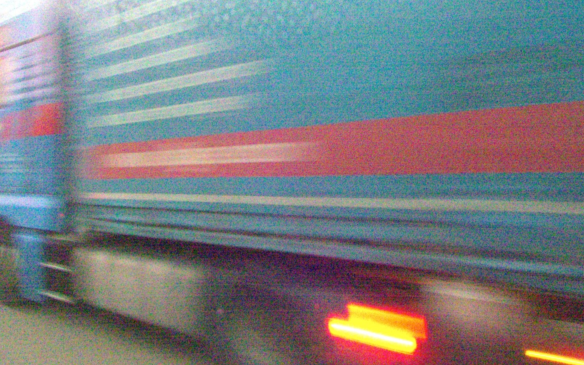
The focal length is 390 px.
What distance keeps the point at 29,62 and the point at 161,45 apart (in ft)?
7.84

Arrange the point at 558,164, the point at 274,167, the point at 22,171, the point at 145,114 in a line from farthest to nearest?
the point at 22,171, the point at 145,114, the point at 274,167, the point at 558,164

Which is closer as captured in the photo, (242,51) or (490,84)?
(490,84)

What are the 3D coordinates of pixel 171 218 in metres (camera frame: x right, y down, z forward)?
(-0.89, 0.25, 2.86)

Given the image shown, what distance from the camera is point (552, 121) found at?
5.72 feet

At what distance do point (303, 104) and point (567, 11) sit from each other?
1334mm

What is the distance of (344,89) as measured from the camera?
2226 millimetres

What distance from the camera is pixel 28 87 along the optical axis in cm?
453

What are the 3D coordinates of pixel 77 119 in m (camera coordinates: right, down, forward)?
(-2.03, -0.57, 3.62)

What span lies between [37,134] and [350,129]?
3452 mm

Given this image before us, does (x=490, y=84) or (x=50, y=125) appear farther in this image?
(x=50, y=125)

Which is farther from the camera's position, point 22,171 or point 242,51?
point 22,171

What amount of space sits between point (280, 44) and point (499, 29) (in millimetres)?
1218

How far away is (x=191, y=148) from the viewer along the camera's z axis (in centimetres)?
283

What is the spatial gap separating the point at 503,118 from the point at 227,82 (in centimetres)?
169

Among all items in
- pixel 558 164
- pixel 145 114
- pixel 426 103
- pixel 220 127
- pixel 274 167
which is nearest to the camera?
pixel 558 164

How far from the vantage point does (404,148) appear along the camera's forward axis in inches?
81.8

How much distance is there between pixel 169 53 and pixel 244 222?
4.62 ft

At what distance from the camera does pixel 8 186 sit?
432cm

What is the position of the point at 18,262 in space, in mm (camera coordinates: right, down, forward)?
(-2972, 835, 4190)

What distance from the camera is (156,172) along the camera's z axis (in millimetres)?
3040

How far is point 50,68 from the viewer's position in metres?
3.83

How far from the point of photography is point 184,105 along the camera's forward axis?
2.87m
